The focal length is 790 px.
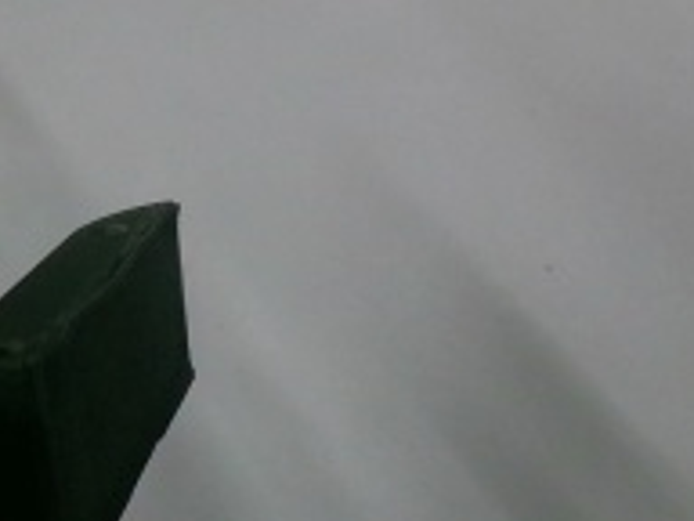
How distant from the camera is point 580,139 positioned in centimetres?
16.7

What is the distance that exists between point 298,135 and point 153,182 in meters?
0.033

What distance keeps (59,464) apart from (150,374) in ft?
0.063

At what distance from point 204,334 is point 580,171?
0.085 m

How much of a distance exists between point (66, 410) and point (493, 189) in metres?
0.113

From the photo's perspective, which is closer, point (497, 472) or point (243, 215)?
point (497, 472)

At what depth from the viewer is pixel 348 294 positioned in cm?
16.1

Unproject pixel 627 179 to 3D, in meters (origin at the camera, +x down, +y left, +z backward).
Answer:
(-0.017, -0.060, -0.163)

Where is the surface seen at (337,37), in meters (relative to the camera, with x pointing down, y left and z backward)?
(-0.053, 0.002, -0.185)

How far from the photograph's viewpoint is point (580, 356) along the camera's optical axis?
0.494 feet

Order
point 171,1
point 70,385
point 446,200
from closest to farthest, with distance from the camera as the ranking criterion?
point 70,385, point 446,200, point 171,1

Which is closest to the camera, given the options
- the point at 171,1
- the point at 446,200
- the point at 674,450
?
the point at 674,450

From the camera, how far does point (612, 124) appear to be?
168 mm

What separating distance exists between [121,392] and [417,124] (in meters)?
0.109

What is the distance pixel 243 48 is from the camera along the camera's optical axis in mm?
187

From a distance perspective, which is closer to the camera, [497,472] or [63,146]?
[497,472]

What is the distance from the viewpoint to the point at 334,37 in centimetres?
18.5

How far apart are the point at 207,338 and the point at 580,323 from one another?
7.4 centimetres

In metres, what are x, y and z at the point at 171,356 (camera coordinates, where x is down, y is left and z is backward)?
(0.011, 0.020, -0.094)

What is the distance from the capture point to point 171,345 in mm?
94

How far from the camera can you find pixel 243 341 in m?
0.160

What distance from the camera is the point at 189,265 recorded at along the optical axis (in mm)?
168

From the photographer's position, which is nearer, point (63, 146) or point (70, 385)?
point (70, 385)
